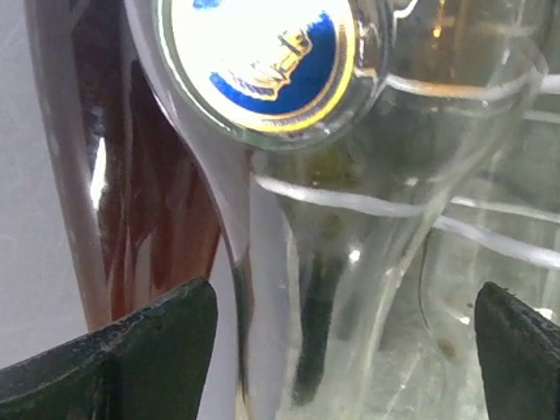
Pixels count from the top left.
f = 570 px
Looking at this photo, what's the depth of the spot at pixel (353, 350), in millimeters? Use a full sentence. Seen from the camera, the spot at pixel (353, 350) lies at a depth of 135 millimeters.
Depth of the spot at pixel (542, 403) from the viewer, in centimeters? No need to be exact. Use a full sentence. The spot at pixel (542, 403) lies at roughly 8 centimeters from the camera.
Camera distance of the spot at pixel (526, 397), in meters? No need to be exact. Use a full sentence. The camera sees the spot at pixel (526, 397) at a depth of 0.09 meters.
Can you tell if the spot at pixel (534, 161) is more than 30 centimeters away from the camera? nope
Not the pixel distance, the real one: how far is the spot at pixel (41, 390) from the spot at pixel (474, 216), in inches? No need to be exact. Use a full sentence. A straight line from the spot at pixel (41, 390) to the spot at pixel (474, 216) would be 8 inches long.
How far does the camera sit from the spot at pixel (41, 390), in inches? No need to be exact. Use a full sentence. The z-distance from the camera to the spot at pixel (41, 390) is 3 inches.
